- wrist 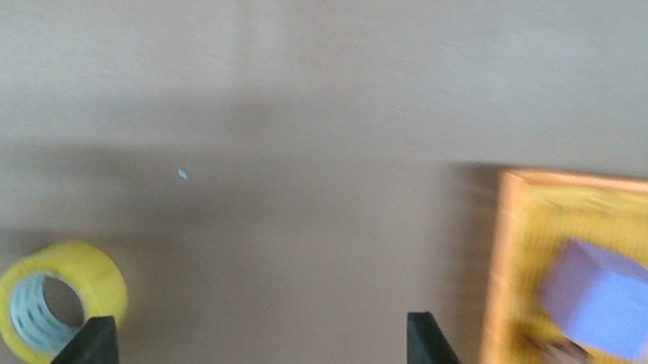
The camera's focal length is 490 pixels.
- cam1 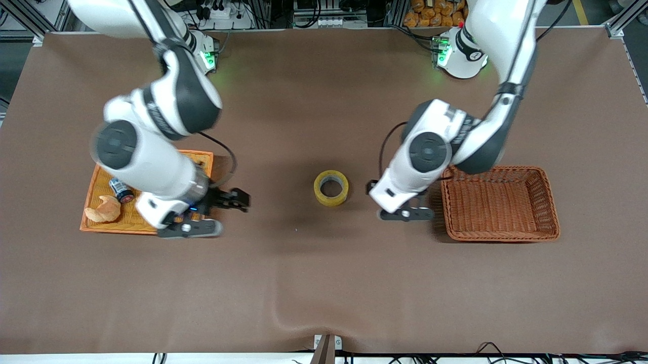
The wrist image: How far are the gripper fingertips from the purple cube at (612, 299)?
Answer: Approximately 12.5 inches
